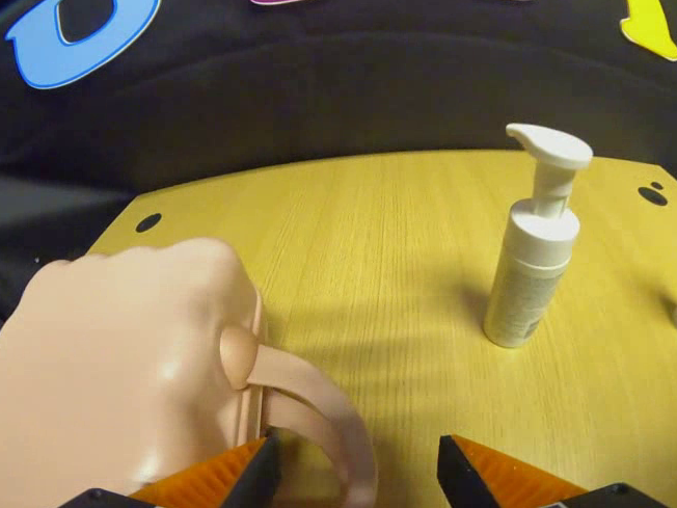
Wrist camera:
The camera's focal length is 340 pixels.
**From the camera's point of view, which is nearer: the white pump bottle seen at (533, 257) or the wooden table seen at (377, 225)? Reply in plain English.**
Comparing the white pump bottle seen at (533, 257) and the wooden table seen at (377, 225), the smaller distance from the camera belongs to the white pump bottle.

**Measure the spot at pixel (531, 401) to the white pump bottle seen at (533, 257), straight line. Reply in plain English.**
distance from the spot at pixel (531, 401) to the white pump bottle seen at (533, 257) is roughly 5.0 inches

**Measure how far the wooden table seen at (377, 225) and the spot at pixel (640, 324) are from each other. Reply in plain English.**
The wooden table seen at (377, 225) and the spot at pixel (640, 324) sit about 12.3 inches from each other.

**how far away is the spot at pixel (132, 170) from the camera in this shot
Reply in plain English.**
The spot at pixel (132, 170) appears at a camera distance of 22.4 inches.

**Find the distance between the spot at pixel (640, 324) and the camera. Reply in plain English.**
In this image, the depth of the spot at pixel (640, 324) is roughly 8.4 inches.

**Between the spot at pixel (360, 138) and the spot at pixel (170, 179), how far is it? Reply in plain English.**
A string stretched from the spot at pixel (170, 179) to the spot at pixel (360, 138) would measure 15.1 inches.

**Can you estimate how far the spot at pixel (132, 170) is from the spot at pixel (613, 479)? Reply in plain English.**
Straight-line distance, the spot at pixel (613, 479) to the spot at pixel (132, 170): 33.4 inches.

